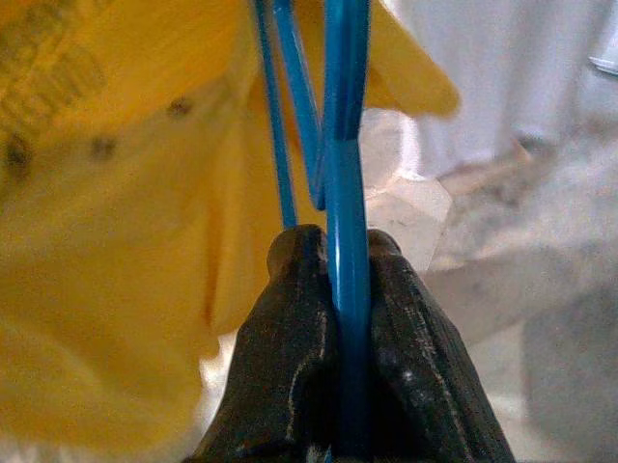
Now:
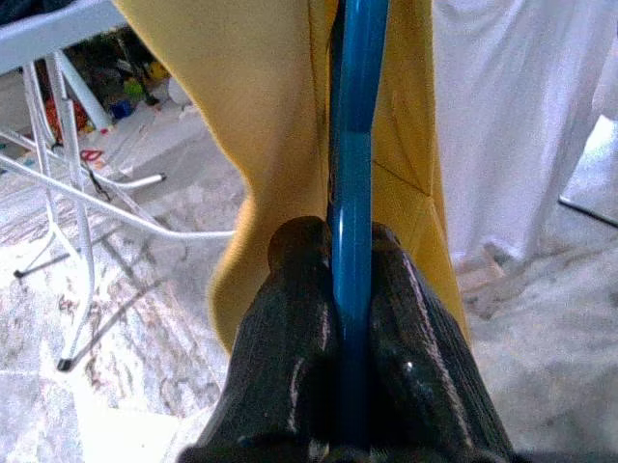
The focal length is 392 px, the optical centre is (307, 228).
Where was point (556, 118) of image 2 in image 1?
out of view
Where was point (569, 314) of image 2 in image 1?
[606, 194]
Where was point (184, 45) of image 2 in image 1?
moved
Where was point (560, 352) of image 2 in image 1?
[596, 232]
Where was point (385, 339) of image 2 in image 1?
on the gripper
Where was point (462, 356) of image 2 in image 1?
on the gripper
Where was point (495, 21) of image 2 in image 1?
out of view
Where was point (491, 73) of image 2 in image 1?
out of view
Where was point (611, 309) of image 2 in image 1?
out of view
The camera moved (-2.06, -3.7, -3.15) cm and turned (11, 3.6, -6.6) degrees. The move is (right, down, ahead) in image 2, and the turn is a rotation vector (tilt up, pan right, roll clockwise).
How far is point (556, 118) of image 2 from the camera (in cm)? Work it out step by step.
Match in image 1: out of view, so can't triangulate
Depth ≈ 70.9 cm
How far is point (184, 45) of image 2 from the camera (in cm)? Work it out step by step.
Match in image 1: it moved, so can't triangulate
Depth ≈ 7.2 cm
